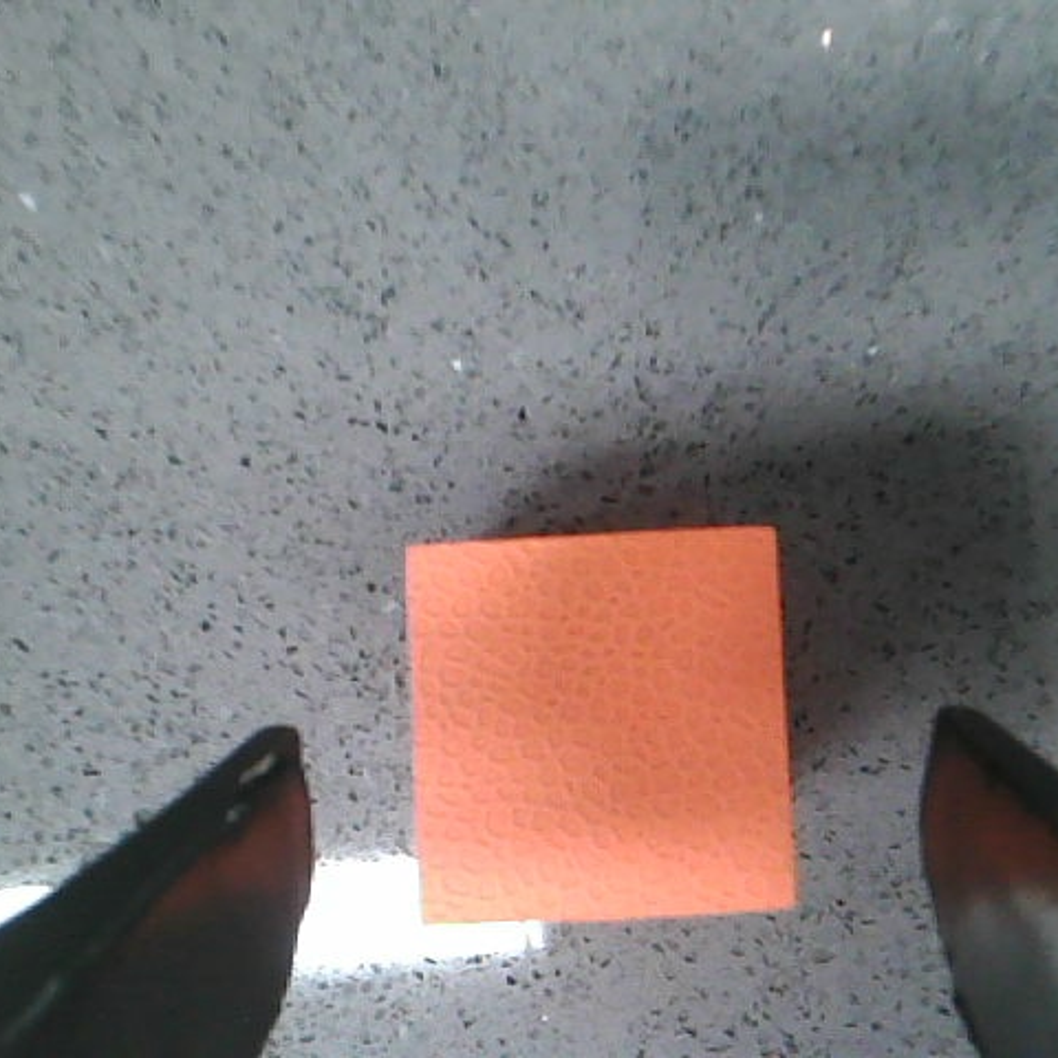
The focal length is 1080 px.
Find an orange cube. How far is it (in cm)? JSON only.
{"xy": [600, 677], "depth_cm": 17.2}
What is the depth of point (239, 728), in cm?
23.0
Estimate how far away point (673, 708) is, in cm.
17.2
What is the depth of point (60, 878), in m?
0.226
